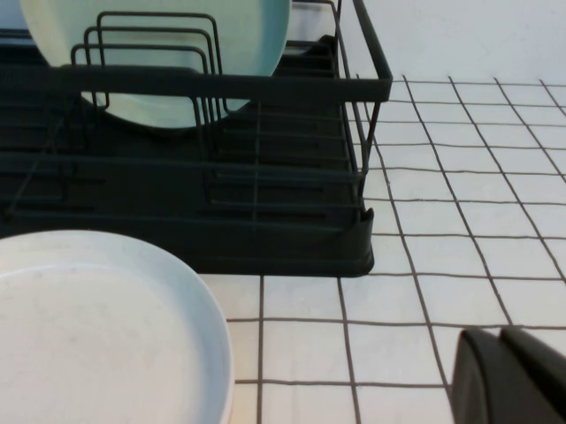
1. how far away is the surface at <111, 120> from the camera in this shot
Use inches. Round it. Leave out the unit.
17
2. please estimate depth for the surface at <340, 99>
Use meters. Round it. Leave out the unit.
0.26
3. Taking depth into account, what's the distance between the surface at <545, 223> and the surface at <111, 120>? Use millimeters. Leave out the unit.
337
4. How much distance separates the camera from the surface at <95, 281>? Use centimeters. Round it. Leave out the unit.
28
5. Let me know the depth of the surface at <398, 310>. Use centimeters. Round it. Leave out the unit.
31
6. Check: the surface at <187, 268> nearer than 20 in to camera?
yes
